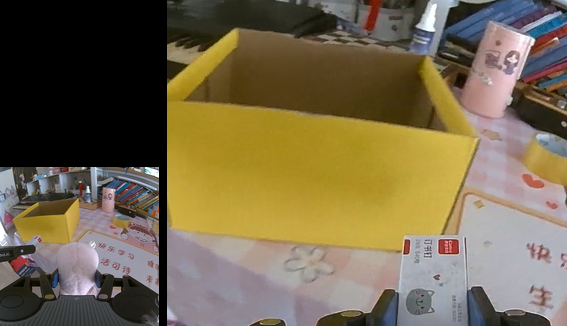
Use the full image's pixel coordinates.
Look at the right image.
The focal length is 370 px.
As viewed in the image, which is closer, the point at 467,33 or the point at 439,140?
the point at 439,140

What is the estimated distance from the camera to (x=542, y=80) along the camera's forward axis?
74.8cm

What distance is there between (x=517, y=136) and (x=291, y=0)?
0.688 meters

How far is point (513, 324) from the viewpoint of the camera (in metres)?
0.089

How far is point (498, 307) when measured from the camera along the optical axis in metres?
0.276

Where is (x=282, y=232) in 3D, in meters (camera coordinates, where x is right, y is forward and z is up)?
(-0.070, 0.295, -0.054)

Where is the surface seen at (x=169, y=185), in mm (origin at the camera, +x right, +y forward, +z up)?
(-157, 264, -13)

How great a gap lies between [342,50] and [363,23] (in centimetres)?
54.2

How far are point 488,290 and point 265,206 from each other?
0.197m

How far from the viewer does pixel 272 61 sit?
42.6 centimetres

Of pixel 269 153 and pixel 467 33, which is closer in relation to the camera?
pixel 269 153

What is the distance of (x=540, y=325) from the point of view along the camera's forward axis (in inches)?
3.24

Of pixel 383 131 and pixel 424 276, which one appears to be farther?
pixel 383 131

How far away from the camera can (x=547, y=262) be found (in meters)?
0.332

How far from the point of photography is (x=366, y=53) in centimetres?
42.5

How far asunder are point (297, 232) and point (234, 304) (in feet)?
0.312

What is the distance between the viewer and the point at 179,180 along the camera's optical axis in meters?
0.262
